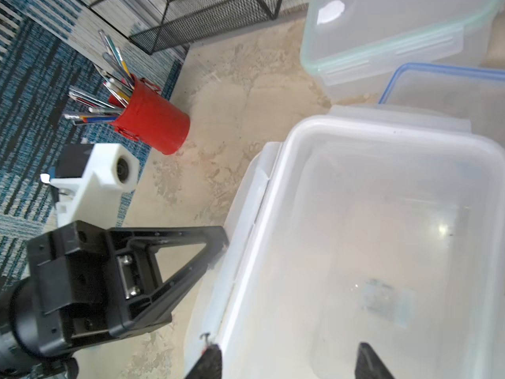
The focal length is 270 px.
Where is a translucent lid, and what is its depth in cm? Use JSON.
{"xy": [369, 17], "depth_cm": 28.2}
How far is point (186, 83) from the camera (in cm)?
61.6
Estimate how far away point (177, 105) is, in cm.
60.8
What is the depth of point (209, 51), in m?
0.603
